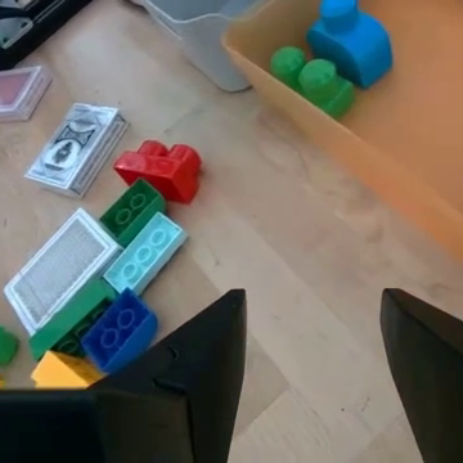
hand-frame displacement to the yellow brick seen at x=63, y=372: 14.3 cm to the left, then 11.7 cm down, then 11.6 cm forward
wrist cam up-down from the gripper's centerline to the blue plastic brick seen at x=118, y=338: 10.3 cm down
lateral correction for the blue plastic brick seen at x=118, y=338: 11.2 cm to the left
the green brick seen at x=140, y=201 left-right relation to gripper: left
